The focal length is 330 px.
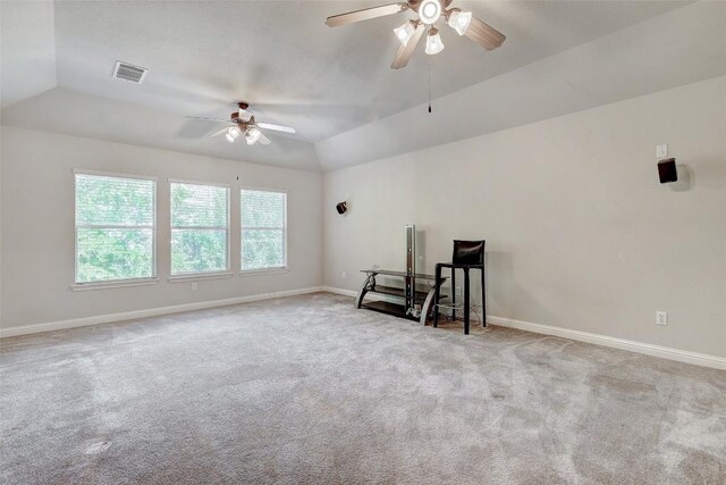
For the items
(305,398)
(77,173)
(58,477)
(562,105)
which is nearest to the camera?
(58,477)

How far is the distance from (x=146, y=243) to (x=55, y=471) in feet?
13.2

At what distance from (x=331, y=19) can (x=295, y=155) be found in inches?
179

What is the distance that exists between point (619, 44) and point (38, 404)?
5551mm

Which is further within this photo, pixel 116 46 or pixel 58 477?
pixel 116 46

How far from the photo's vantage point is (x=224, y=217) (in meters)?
5.98

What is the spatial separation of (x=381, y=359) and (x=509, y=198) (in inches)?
107

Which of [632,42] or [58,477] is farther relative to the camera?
[632,42]

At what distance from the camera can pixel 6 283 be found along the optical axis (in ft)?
13.4

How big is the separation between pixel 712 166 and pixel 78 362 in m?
6.23

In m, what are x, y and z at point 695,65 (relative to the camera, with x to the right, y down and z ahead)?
(2.95, -1.57, 2.97)

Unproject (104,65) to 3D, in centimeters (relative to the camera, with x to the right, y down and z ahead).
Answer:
(-261, -179, 339)

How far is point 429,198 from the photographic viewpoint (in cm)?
537

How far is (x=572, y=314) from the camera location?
390cm

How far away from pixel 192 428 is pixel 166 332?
259cm

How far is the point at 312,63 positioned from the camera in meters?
3.38

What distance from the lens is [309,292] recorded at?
279 inches

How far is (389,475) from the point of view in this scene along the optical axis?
1.70 metres

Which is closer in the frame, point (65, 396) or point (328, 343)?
point (65, 396)

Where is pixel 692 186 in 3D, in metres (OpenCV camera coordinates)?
(3.10, -0.52, 3.15)

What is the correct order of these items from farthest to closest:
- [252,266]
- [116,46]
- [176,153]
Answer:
[252,266]
[176,153]
[116,46]

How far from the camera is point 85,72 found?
3.53 meters

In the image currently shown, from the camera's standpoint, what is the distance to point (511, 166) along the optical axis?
4.41 m
